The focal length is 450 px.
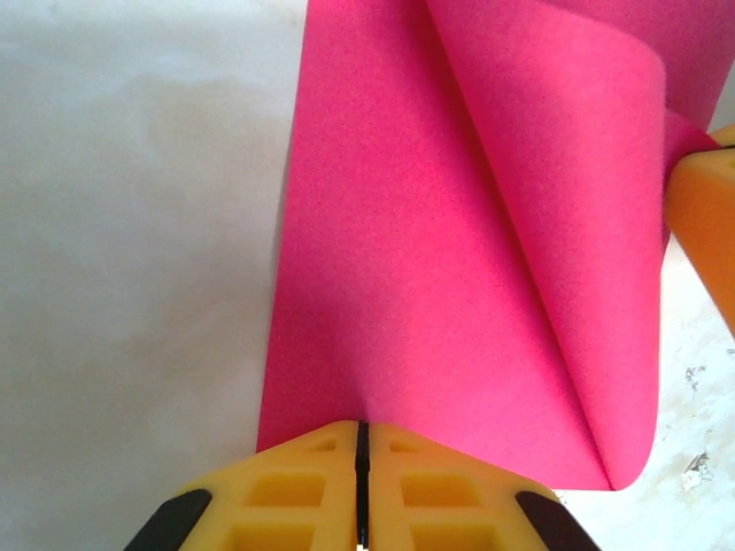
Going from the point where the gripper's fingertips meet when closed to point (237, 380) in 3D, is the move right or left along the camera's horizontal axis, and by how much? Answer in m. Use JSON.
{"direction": "left", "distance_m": 0.023}

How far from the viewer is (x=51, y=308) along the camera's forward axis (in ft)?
0.220

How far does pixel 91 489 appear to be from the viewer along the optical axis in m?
0.077

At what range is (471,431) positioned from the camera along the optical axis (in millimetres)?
104

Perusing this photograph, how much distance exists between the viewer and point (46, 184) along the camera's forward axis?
0.063m

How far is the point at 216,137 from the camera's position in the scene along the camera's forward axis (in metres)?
0.069

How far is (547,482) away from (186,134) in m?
0.118

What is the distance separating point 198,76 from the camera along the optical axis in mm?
66

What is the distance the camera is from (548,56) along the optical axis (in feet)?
0.223

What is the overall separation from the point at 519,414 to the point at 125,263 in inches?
3.57

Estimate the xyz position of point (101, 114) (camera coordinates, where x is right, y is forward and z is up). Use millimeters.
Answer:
(-36, 63, 23)

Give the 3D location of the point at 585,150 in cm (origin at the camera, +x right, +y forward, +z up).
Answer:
(3.7, 7.4, 2.1)

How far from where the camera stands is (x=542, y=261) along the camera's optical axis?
0.293ft

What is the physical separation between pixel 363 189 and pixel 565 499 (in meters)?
0.108

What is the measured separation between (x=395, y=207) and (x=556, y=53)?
0.113 ft

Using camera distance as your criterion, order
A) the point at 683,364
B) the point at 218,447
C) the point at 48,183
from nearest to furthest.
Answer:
the point at 48,183 < the point at 218,447 < the point at 683,364

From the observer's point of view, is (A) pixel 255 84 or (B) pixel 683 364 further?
(B) pixel 683 364

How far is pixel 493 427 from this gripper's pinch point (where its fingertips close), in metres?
0.033

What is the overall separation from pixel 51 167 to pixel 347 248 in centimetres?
4.6

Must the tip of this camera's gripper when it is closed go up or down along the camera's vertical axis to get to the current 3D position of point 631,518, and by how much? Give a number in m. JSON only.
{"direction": "down", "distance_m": 0.042}

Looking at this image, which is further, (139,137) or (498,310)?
(498,310)

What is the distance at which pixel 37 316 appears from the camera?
0.067m

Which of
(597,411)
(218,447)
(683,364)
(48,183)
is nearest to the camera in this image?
(48,183)

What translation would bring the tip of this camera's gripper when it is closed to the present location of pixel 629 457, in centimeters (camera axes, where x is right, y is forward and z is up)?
(7.0, 2.3, -1.2)

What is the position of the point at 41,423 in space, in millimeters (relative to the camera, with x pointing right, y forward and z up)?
(-51, 71, -23)
